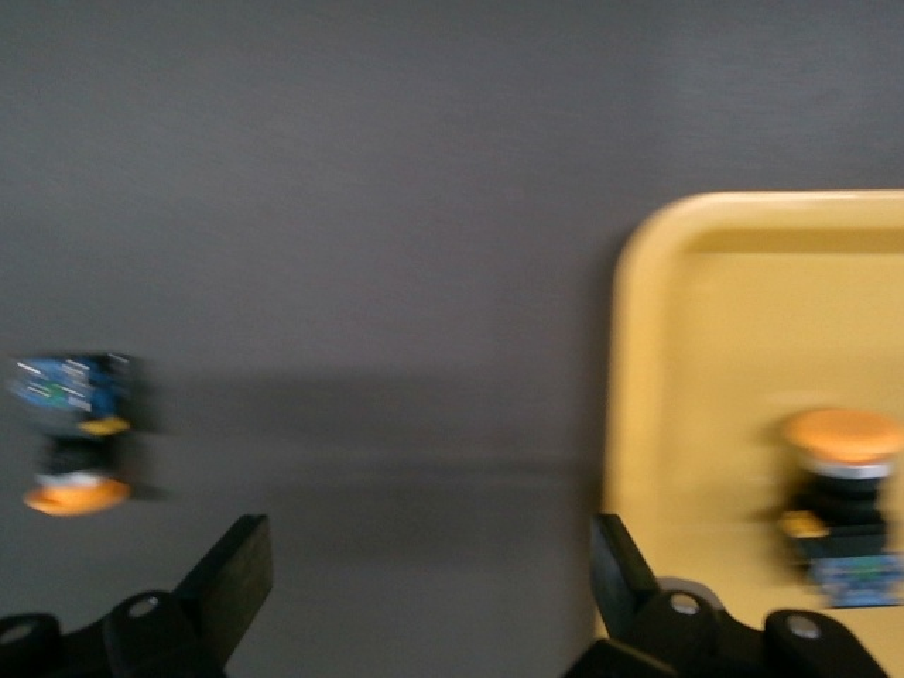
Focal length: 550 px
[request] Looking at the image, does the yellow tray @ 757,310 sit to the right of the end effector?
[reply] yes
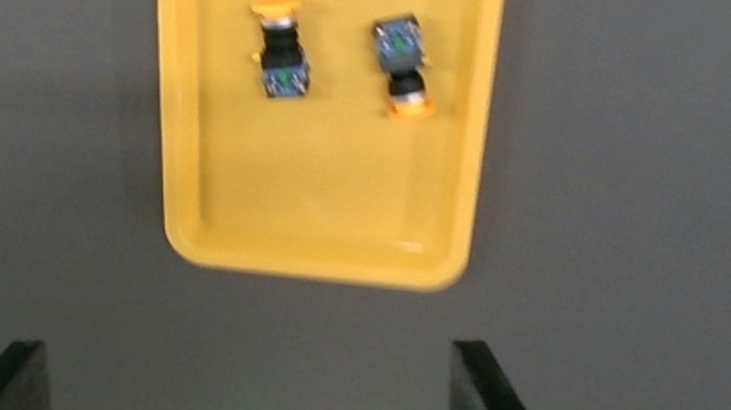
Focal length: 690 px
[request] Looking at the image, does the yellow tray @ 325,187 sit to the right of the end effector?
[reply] yes
